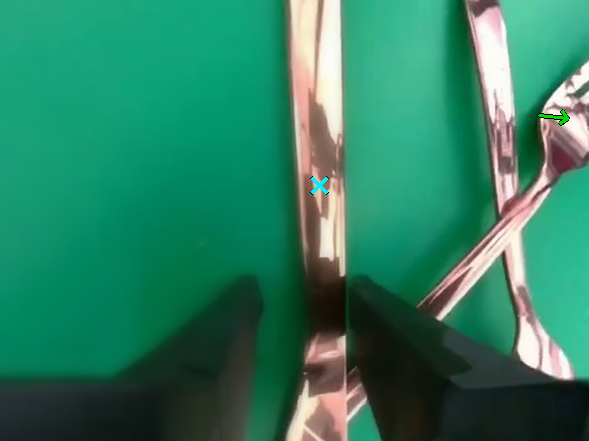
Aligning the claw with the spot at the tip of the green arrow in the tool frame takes 6.4 cm to the right and 4.6 cm up.
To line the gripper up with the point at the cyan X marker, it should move 0.3 cm to the right and 3.2 cm up.
